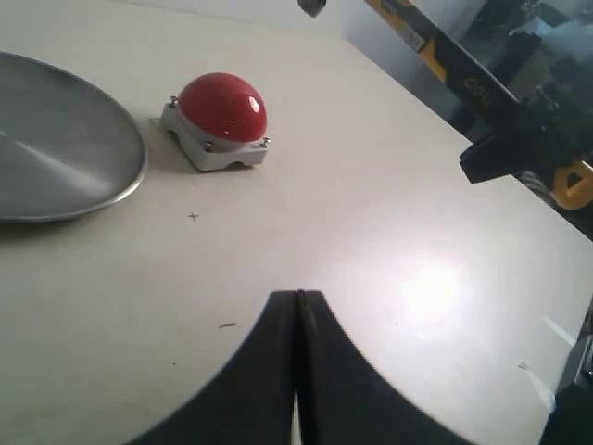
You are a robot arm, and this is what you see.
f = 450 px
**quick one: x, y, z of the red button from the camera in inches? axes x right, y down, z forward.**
(-2.8, -3.7, 16.8)

